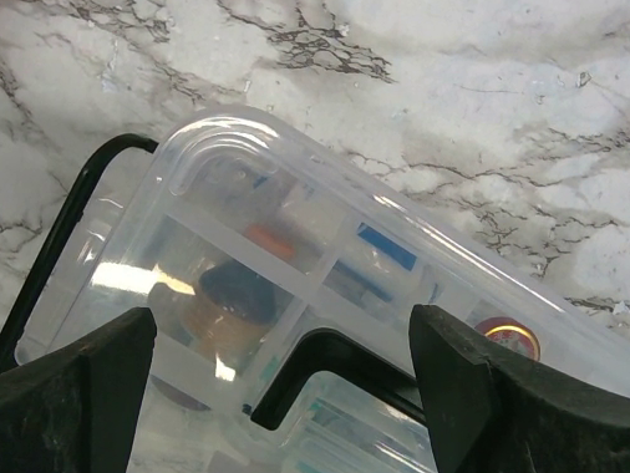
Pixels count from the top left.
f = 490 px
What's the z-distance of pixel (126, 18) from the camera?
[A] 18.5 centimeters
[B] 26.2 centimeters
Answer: [B]
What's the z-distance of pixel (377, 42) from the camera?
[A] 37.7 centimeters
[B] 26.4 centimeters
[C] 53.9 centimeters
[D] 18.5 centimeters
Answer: [B]
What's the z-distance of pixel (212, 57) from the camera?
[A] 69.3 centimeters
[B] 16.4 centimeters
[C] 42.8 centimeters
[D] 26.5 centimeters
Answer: [D]
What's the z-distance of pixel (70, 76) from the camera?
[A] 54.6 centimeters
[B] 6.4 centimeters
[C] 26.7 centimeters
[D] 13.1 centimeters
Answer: [C]
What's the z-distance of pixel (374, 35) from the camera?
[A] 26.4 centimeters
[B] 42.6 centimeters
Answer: [A]
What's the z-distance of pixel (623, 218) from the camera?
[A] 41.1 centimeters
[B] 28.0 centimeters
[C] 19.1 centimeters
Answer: [B]
